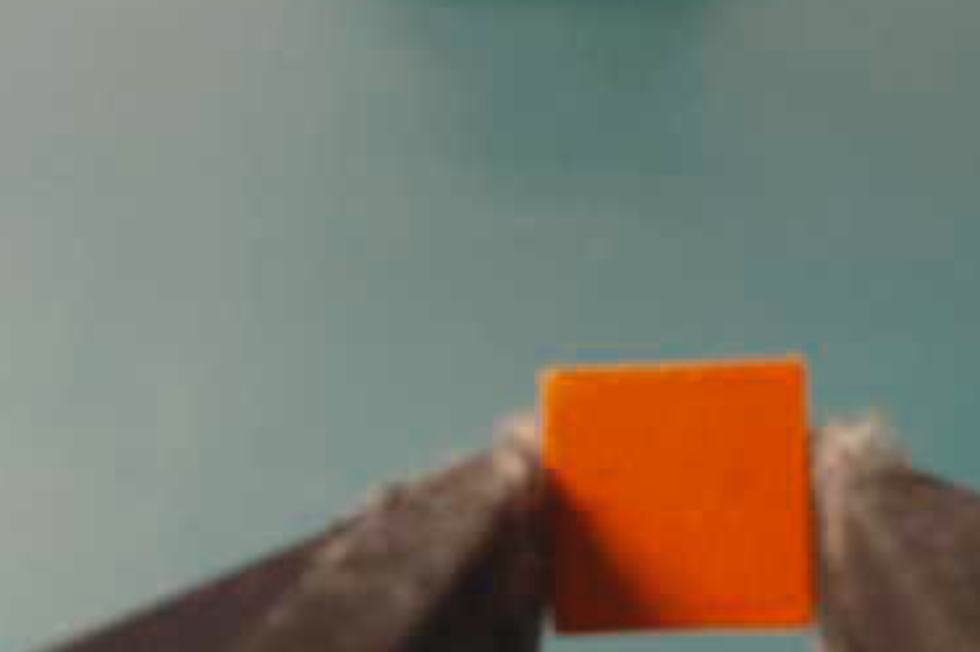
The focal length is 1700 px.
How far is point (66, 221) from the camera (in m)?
0.365
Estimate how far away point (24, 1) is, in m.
0.382
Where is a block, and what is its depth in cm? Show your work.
Location: (677, 464)
Opposite edges: (674, 363), (684, 630)
Span in the image = √((684 - 674)² + (630 - 363)²) = 267 px
Actual span ≈ 2.4 cm
Depth = focal length · actual span / span in the image = 1700 · 2.4 / 267 = 15.3 cm
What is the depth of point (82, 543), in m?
0.342
